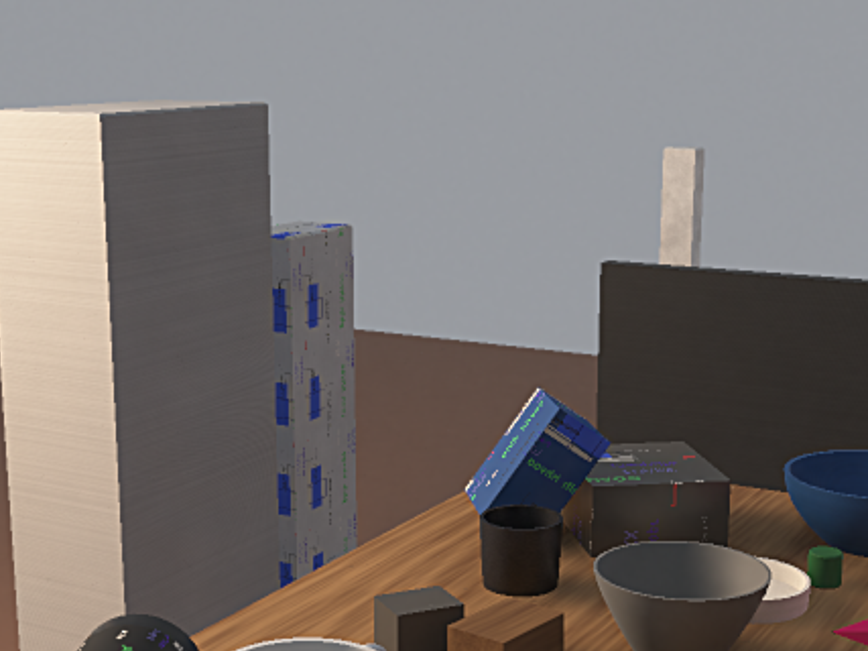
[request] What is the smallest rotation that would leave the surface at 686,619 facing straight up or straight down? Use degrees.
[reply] 67
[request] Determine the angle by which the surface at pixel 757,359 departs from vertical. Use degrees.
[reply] 0
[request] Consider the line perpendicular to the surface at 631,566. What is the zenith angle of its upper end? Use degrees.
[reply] 68
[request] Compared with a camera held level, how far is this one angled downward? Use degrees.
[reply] 11
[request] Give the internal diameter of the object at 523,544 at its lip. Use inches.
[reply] 2
